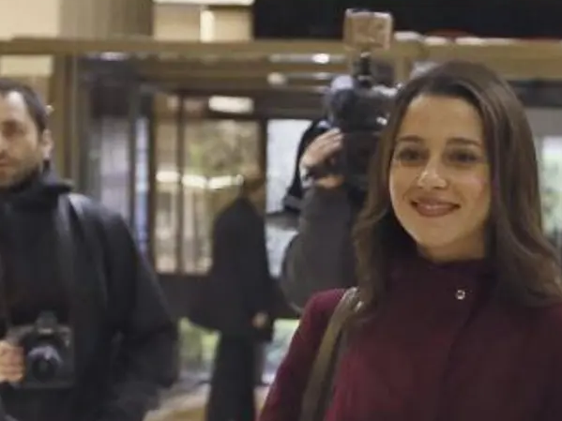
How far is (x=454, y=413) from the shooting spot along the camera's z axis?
1917mm

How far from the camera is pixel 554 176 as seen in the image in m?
8.80

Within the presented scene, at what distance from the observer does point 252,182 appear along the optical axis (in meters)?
9.37

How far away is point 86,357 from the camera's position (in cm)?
364

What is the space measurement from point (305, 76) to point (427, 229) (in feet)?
23.2

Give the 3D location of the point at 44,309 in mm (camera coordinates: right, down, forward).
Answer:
(-547, 232, 3610)

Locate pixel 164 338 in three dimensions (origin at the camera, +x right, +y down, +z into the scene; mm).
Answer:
(-282, 310, 3756)

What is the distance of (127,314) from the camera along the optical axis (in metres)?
3.73

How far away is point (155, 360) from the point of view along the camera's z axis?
3701 mm

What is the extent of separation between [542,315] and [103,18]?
9370mm

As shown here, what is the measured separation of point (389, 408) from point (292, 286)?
6.54 feet

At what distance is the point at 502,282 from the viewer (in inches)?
77.5

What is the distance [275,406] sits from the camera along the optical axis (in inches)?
82.6

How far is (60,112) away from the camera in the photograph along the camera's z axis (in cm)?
865

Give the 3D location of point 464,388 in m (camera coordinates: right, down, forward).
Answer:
(0.23, 0.22, 1.92)

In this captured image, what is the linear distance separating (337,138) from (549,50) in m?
4.66

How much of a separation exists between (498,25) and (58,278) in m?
9.50
